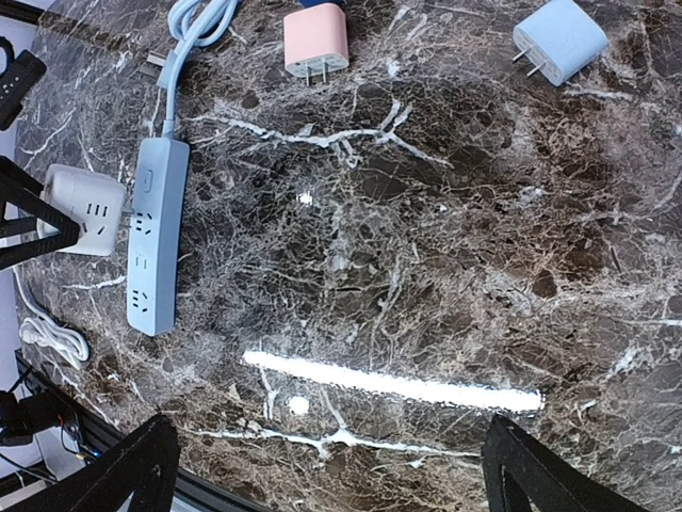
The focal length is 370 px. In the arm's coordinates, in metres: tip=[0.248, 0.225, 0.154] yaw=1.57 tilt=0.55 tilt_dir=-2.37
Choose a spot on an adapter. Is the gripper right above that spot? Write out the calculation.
Adapter: pixel (315, 37)
Spot straight below the gripper: (421, 323)
Offset right in the picture ≈ -0.060 m
Offset up in the picture ≈ 0.188 m
Picture right, in the arm's axes = (cos(yaw), sin(yaw)) = (cos(1.57), sin(1.57)) = (0.001, 1.000)
Picture up, in the arm's axes = (-sin(yaw), cos(yaw)) = (-1.000, 0.001)
Move = offset right · picture right + offset up · picture up = -0.060 · (0.001, 1.000) + 0.188 · (-1.000, 0.001) = (-0.188, -0.060) m
New position = tip + move = (0.248, 0.225) + (-0.188, -0.060) = (0.060, 0.165) m
Length of the move = √((-0.188)² + (-0.060)²) = 0.197 m
Lined up (within 0.02 m)? 0.197 ≥ 0.02, so no
